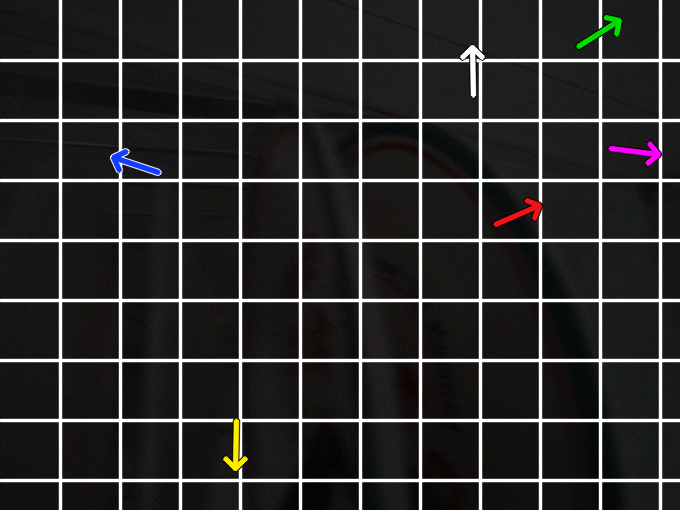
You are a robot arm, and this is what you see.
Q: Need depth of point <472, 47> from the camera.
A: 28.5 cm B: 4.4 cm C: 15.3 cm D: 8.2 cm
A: A: 28.5 cm
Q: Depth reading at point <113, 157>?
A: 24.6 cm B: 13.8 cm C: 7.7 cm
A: A: 24.6 cm
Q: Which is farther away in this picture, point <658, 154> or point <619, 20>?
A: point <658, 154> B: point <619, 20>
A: A: point <658, 154>
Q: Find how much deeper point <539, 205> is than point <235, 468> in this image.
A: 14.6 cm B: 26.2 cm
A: A: 14.6 cm
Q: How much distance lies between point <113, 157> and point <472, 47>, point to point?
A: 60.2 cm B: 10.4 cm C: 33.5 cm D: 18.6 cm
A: C: 33.5 cm
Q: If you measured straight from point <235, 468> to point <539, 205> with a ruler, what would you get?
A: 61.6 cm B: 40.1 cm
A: B: 40.1 cm
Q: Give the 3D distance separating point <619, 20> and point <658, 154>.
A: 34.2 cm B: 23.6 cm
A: B: 23.6 cm
